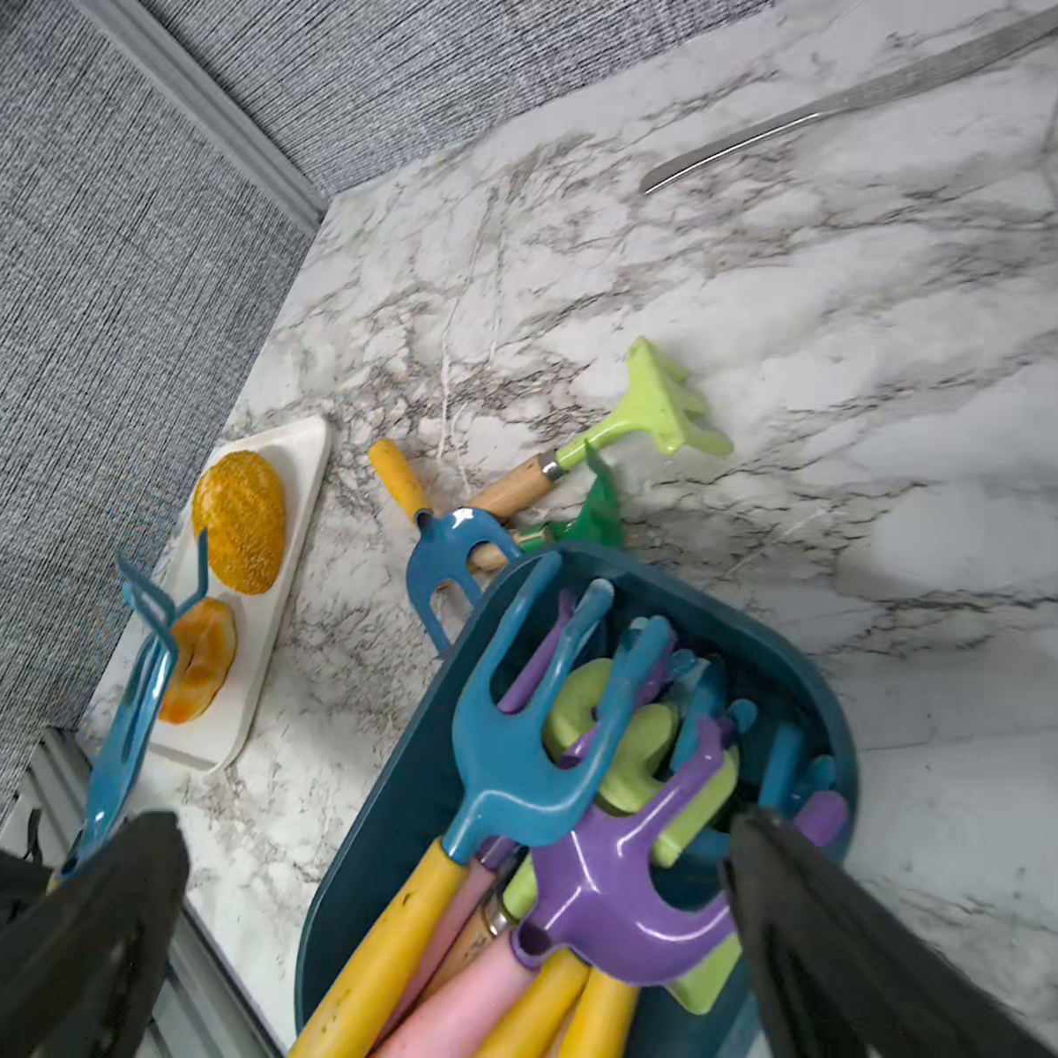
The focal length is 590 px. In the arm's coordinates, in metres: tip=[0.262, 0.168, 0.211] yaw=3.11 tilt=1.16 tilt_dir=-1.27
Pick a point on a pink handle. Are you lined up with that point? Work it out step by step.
Pink handle: pixel (443, 1016)
Going straight down, the gripper lands at: (771, 904)
Error right in the picture ≈ -0.109 m
Error up in the picture ≈ -0.034 m
Picture right, in the arm's axes = (cos(yaw), sin(yaw)) = (cos(3.11), sin(3.11)) = (-1.000, 0.032)
Picture up, in the arm's axes = (-sin(yaw), cos(yaw)) = (-0.032, -1.000)
Move = error right × picture right + error up × picture up = -0.109 × (-1.000, 0.032) + (-0.034) × (-0.032, -1.000) = (0.110, 0.031) m
New position = tip + move = (0.262, 0.168) + (0.110, 0.031) = (0.372, 0.199) m
Length of the move = √(0.110² + 0.031²) = 0.114 m
Lined up (within 0.02 m)? 0.114 ≥ 0.02, so no
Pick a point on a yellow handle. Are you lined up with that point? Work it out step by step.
Yellow handle: pixel (349, 1019)
Going straight down, the gripper lands at: (771, 904)
Error right in the picture ≈ -0.140 m
Error up in the picture ≈ -0.036 m
Picture right, in the arm's axes = (cos(yaw), sin(yaw)) = (cos(3.11), sin(3.11)) = (-1.000, 0.032)
Picture up, in the arm's axes = (-sin(yaw), cos(yaw)) = (-0.032, -1.000)
Move = error right × picture right + error up × picture up = -0.140 × (-1.000, 0.032) + (-0.036) × (-0.032, -1.000) = (0.141, 0.032) m
New position = tip + move = (0.262, 0.168) + (0.141, 0.032) = (0.403, 0.200) m
Length of the move = √(0.141² + 0.032²) = 0.145 m
Lined up (within 0.02 m)? 0.145 ≥ 0.02, so no
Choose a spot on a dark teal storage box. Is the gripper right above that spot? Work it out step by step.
Dark teal storage box: pixel (408, 809)
Going straight down, the gripper lands at: (771, 904)
Error right in the picture ≈ -0.142 m
Error up in the picture ≈ 0.037 m
Picture right, in the arm's axes = (cos(yaw), sin(yaw)) = (cos(3.11), sin(3.11)) = (-1.000, 0.032)
Picture up, in the arm's axes = (-sin(yaw), cos(yaw)) = (-0.032, -1.000)
Move = error right × picture right + error up × picture up = -0.142 × (-1.000, 0.032) + 0.037 × (-0.032, -1.000) = (0.141, -0.042) m
New position = tip + move = (0.262, 0.168) + (0.141, -0.042) = (0.403, 0.126) m
Length of the move = √(0.141² + (-0.042)²) = 0.147 m
Lined up (within 0.02 m)? 0.147 ≥ 0.02, so no
